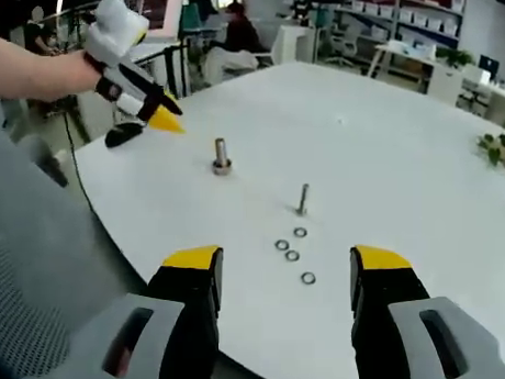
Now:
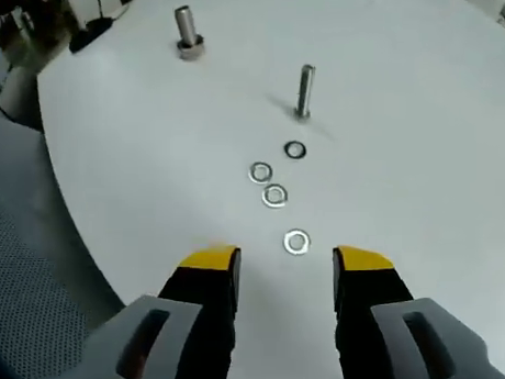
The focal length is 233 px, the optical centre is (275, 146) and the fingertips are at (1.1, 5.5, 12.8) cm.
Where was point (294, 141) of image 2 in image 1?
[300, 227]
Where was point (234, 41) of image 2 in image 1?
[251, 163]
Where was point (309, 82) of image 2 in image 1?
[307, 194]
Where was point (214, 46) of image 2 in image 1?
[238, 164]
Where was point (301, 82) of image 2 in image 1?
[302, 194]
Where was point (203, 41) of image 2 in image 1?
[231, 163]
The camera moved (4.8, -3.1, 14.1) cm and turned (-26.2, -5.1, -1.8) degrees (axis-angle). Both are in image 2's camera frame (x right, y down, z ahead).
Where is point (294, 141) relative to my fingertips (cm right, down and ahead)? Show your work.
In image 1: (300, 227)
Lens distortion: small
Without the rotation = (300, 227) rotated by (26.2, 5.1, 1.8) degrees = (319, 119)
Disparity in x = 319 - 294 = 25 px
Pixels from centre = 319 - 275 = 44 px
Depth = (focal length × move right - pixels from centre × move ahead) / disparity = (233 × 4.8 - 44 × 14.1) / 25 = (1118.4 - 620.4) / 25 = 498 / 25 = 19.9 cm
Right of the camera = (x - centre x) × depth / focal length = (294 - 275) × 19.9 / 233 = 1.6 cm
Down from the camera = (y - centre y) × depth / focal length = (141 - 146) × 19.9 / 233 = -0.4 cm
Offset = (right, down, depth) - fingertips = (1.6, -0.4, 19.9) - (1.1, 5.5, 12.8) = (0.5, -5.9, 7.1) cm
If I closed now, would that point be between the fingertips? no
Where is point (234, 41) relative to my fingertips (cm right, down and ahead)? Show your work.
In image 1: (251, 163)
Lens distortion: too large to triangulate
Depth by eye ≈ 28.0 cm
Right of the camera ≈ -5.4 cm
Down from the camera ≈ -13.9 cm
Offset = (right, down, depth) - fingertips = (-5.4, -13.9, 28.0) - (1.1, 5.5, 12.8) = (-6.5, -19.4, 15.2) cm
If I closed now, would that point be between the fingertips? no
